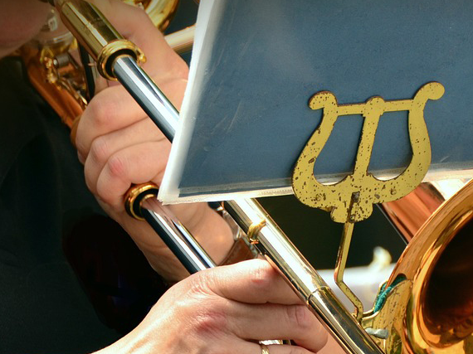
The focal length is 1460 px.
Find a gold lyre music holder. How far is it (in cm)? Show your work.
Pixel: (362, 181)
Edge pixels: (338, 288), (430, 82)
Size in the image = √((430 - 338)² + (288 - 82)²) = 226 px
Physical size ≈ 10.9 cm
Depth = focal length × physical size / size in the image = 1460 × 10.9 / 226 = 70.4 cm
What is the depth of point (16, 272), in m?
0.877
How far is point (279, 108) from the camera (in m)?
0.668
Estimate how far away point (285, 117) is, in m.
0.672
